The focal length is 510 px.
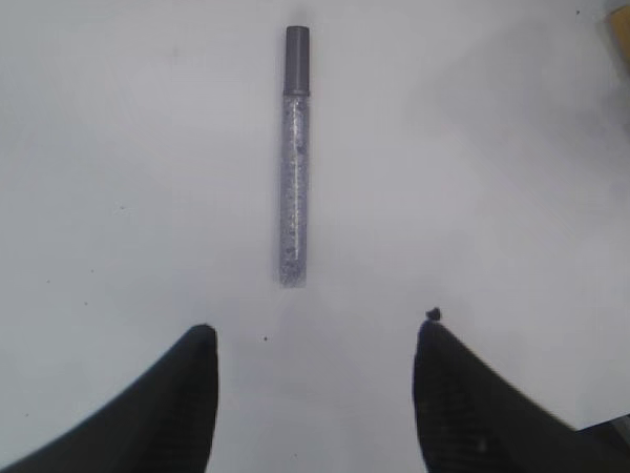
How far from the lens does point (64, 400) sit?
268mm

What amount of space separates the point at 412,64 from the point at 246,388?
19.2 centimetres

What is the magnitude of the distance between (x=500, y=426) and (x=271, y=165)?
0.668 feet

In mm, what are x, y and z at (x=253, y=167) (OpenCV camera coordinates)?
(-32, -35, 264)

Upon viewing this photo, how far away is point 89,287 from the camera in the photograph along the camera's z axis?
26.2 cm

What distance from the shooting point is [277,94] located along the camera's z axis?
0.26 m

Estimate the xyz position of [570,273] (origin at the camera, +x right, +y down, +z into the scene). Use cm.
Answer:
(14.3, 2.1, 29.5)

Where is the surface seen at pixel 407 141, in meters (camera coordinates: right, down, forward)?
(0.049, -0.050, 0.272)

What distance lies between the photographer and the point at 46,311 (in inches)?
10.27

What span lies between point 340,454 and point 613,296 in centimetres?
17.8

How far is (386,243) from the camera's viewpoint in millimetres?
279

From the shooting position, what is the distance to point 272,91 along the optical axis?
260mm

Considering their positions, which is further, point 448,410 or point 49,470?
point 448,410

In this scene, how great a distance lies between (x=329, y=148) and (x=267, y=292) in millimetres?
82

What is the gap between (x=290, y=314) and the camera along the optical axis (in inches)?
10.93

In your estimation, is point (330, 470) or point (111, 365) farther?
point (330, 470)

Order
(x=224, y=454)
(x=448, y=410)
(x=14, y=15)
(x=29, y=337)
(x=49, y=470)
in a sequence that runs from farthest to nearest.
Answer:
(x=224, y=454)
(x=29, y=337)
(x=14, y=15)
(x=448, y=410)
(x=49, y=470)

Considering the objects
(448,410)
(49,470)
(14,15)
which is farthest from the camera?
(14,15)

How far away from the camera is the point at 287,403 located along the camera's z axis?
0.932ft

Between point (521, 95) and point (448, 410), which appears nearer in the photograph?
point (448, 410)

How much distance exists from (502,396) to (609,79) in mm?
257

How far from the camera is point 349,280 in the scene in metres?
0.28

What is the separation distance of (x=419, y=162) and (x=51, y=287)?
19.9 centimetres
